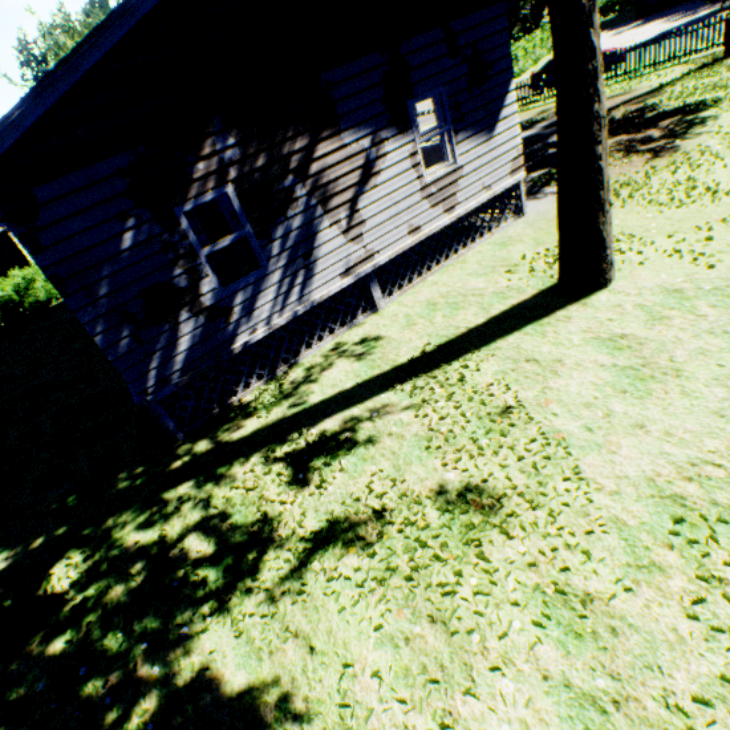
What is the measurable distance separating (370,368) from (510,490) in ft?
11.7

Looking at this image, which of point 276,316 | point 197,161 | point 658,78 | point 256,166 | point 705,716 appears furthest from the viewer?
point 658,78

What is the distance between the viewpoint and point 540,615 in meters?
3.69

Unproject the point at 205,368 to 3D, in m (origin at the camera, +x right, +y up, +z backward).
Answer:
(-2.89, -0.07, -7.52)

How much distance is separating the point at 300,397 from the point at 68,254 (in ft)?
13.7

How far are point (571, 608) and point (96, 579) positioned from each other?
5.79m

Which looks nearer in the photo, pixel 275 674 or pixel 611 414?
pixel 275 674

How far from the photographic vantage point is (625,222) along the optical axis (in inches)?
364

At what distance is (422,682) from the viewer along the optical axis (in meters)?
3.48

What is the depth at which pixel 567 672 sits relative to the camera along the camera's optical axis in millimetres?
3318

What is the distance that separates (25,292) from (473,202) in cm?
2602

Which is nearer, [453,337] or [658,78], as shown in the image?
[453,337]

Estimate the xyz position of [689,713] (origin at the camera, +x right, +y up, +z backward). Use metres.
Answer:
(2.20, -2.37, -2.95)

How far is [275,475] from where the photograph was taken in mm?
6173

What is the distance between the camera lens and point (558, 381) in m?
5.97

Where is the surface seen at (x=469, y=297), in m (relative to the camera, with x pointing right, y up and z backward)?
(2.09, 1.34, -8.72)

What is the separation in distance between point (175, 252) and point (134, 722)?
6.08 metres

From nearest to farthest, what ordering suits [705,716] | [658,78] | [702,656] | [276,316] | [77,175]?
[705,716]
[702,656]
[77,175]
[276,316]
[658,78]

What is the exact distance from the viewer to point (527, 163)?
50.3ft

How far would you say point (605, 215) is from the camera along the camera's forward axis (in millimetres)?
6911

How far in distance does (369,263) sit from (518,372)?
409cm

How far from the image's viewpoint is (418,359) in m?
7.49

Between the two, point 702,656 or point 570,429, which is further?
point 570,429
